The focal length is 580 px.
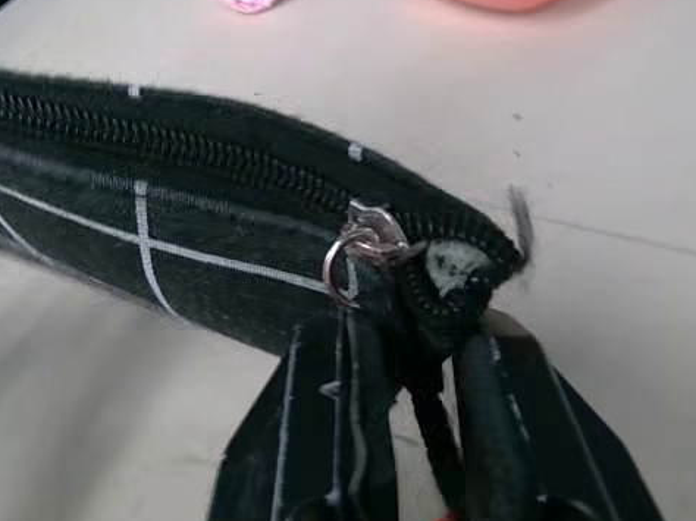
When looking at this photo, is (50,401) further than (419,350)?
Yes

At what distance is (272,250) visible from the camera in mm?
98

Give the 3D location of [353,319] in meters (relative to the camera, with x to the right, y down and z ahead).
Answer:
(0.001, 0.008, 0.083)

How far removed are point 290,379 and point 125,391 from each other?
20.4 centimetres

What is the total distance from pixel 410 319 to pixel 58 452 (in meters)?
0.217

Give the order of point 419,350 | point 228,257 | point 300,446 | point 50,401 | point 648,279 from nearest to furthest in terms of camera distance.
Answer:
point 300,446 < point 419,350 < point 228,257 < point 648,279 < point 50,401

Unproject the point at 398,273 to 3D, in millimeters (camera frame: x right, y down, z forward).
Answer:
(7, 2, 84)

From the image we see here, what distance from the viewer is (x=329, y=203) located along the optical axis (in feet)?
0.290

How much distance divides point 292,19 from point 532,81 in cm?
18.2

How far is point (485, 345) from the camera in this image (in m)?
0.075

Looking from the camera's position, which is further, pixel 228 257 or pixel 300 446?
pixel 228 257

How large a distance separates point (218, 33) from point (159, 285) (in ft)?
1.118

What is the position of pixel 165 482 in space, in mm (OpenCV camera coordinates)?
(-69, 85, 219)

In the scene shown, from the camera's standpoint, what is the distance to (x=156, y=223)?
108 mm

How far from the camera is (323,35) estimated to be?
0.369 m

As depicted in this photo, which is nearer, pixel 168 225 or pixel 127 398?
pixel 168 225

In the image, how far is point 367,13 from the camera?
370 mm

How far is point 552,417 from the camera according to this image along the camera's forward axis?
0.219ft

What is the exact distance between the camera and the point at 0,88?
0.362ft

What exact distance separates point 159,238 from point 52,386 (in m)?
0.192

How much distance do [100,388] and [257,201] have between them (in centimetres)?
19.8

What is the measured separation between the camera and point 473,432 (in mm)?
69

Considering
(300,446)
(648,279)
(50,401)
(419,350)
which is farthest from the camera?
(50,401)
